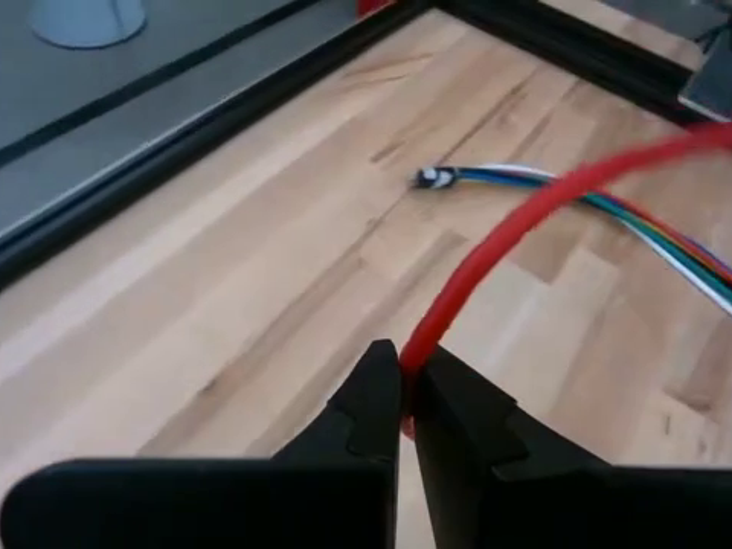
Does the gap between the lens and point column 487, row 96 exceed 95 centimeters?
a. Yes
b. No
b

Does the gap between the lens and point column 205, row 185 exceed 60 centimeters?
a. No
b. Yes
a

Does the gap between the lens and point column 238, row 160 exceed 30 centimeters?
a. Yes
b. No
a

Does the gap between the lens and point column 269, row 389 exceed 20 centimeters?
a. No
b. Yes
b

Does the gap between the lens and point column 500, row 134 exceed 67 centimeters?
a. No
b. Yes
a

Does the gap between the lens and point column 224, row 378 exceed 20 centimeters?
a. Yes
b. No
a

